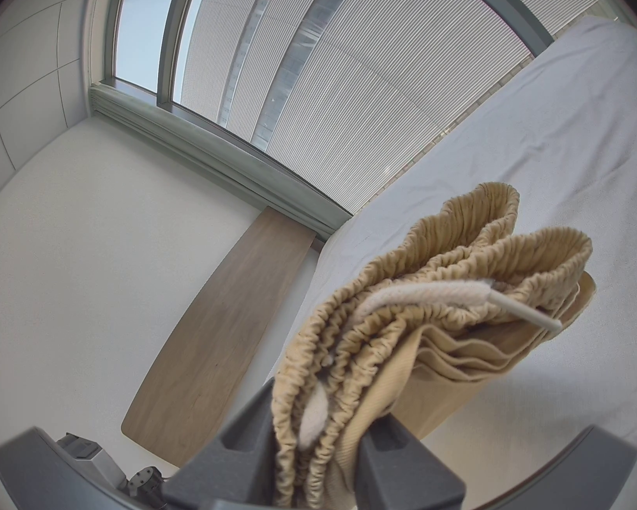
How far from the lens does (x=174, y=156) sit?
3.960 feet

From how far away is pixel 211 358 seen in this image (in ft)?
2.534

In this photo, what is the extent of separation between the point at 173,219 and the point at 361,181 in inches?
44.60

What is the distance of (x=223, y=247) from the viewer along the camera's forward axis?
112.4 cm

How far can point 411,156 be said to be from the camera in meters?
0.923

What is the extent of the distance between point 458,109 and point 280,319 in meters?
1.338

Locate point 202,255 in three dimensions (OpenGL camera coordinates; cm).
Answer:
(-65.2, 0.4, -103.9)

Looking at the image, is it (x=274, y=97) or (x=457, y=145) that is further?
(x=274, y=97)

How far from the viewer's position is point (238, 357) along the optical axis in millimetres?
824

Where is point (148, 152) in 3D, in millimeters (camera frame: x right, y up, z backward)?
(-1272, 803, -1151)

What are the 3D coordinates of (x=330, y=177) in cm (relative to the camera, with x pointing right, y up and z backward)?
(7.0, 46.0, -116.5)

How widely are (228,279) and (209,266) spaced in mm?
155

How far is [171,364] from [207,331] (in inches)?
8.92

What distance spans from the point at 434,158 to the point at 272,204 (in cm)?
95.7

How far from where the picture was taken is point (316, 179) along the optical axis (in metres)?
1.204

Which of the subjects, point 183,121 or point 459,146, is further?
point 183,121

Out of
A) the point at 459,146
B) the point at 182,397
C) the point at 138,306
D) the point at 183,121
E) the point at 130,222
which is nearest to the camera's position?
the point at 459,146

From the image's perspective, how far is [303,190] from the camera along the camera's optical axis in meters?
1.179

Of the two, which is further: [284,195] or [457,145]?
[284,195]

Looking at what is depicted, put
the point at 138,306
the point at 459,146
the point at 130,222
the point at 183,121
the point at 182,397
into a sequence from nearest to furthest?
the point at 459,146, the point at 182,397, the point at 138,306, the point at 130,222, the point at 183,121

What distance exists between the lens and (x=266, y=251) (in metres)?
1.167

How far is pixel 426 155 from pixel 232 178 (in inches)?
43.51

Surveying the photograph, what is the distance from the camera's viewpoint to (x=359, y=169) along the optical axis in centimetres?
107.1
